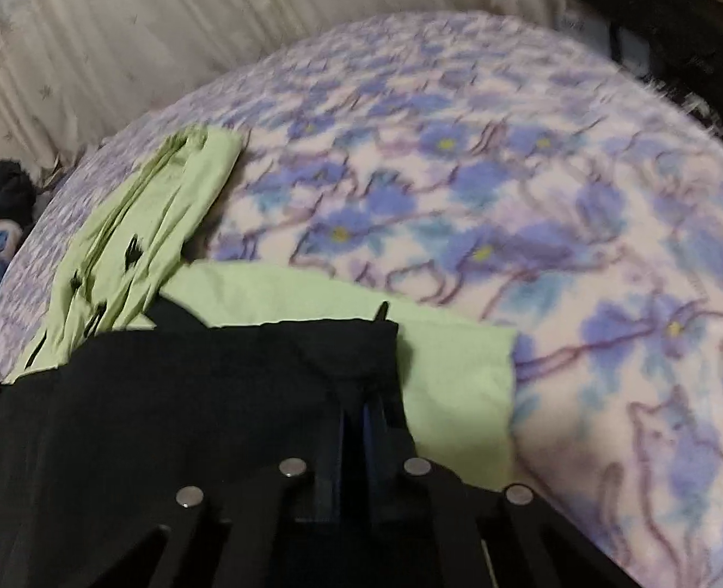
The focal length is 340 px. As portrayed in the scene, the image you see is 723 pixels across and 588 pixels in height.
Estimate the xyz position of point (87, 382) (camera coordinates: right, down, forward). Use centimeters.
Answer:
(-16.6, 5.1, 14.6)

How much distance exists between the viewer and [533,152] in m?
0.22

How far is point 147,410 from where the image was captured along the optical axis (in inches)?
5.31

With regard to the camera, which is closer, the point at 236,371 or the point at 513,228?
the point at 236,371

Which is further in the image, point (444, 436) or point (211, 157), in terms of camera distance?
point (211, 157)

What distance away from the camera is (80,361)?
0.517 feet

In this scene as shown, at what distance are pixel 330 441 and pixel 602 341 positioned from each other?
13.2 centimetres

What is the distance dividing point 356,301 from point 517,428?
105 millimetres

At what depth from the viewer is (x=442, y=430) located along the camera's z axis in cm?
12.3

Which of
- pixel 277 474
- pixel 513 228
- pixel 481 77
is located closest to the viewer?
pixel 277 474

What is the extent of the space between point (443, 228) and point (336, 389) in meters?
0.12

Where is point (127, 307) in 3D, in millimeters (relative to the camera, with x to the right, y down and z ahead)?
(-192, 8, 225)

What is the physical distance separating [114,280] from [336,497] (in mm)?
310

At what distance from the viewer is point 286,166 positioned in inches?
11.48

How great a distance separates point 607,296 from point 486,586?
155 mm

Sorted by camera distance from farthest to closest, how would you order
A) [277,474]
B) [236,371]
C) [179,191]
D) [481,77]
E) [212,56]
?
[212,56], [481,77], [179,191], [236,371], [277,474]

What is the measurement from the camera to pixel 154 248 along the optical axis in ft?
0.77

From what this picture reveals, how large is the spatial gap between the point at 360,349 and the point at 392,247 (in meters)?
0.09

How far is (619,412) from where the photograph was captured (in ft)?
0.35

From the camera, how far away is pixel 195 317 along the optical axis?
19.8 centimetres

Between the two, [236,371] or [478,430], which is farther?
[236,371]

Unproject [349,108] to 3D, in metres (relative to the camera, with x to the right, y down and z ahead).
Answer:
(-0.012, -0.209, 0.335)

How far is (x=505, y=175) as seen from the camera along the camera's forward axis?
21.3 centimetres
